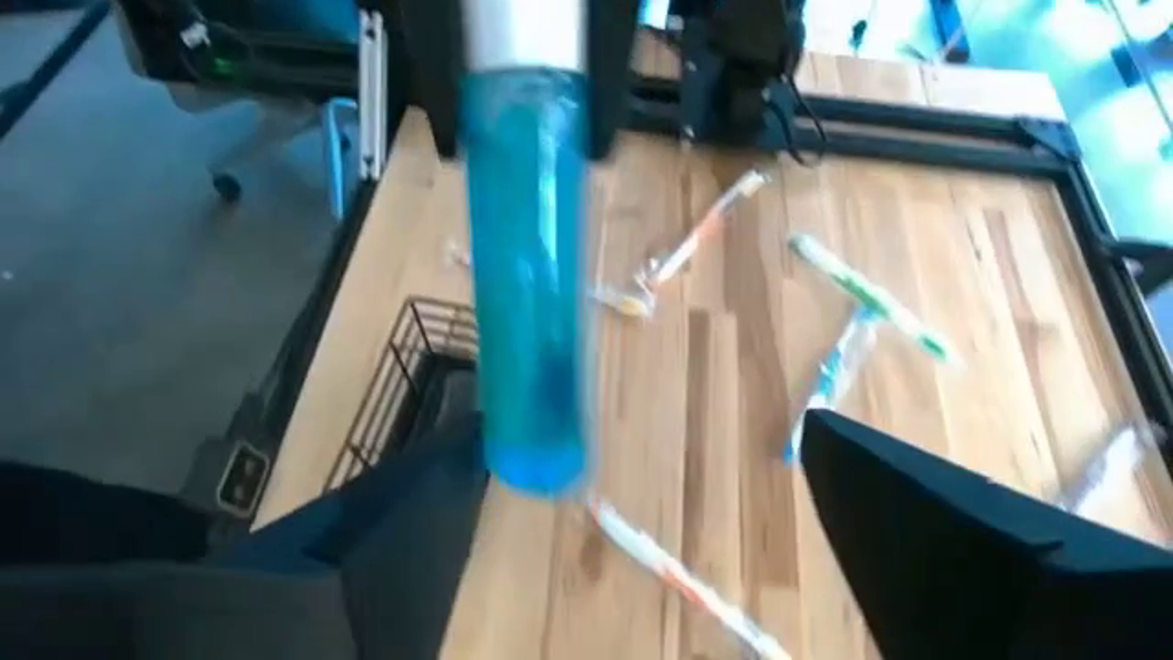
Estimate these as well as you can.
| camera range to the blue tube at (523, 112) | 3.7 in |
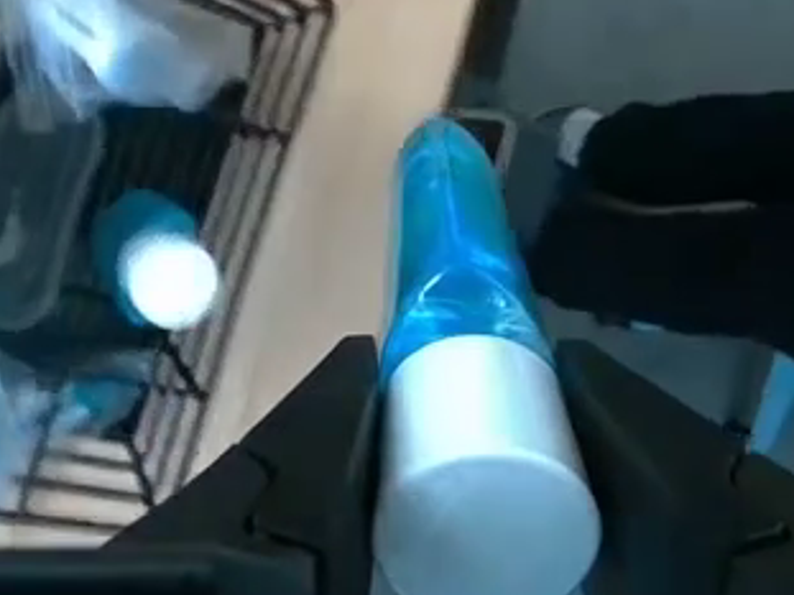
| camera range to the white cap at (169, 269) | 8.3 in |
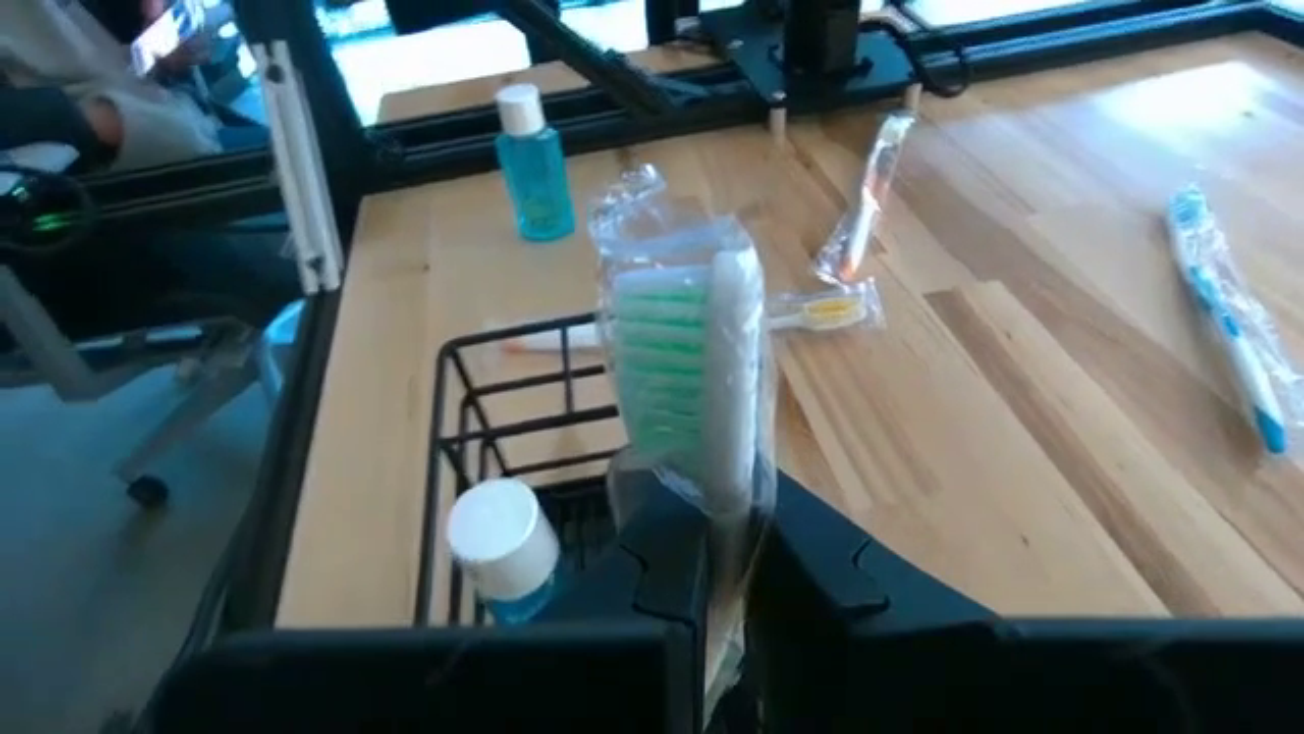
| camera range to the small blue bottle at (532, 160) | 14.9 in |
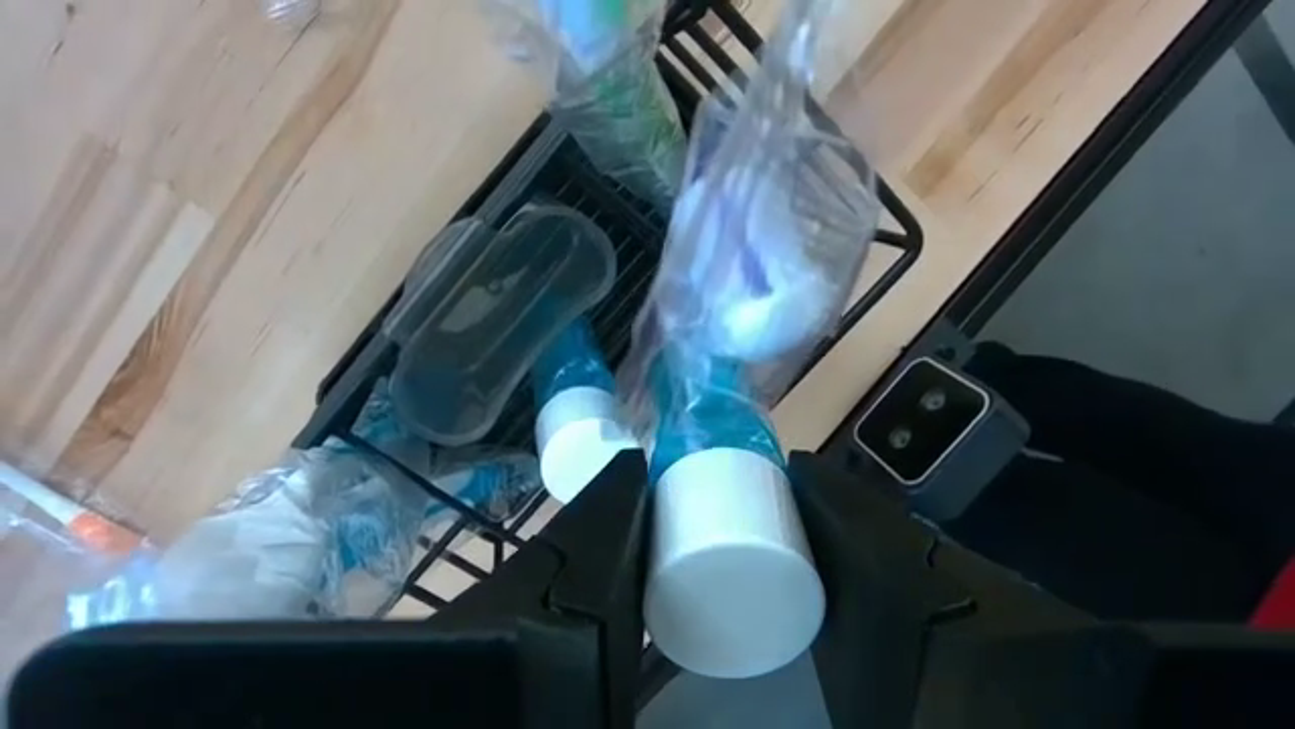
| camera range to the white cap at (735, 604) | 3.1 in |
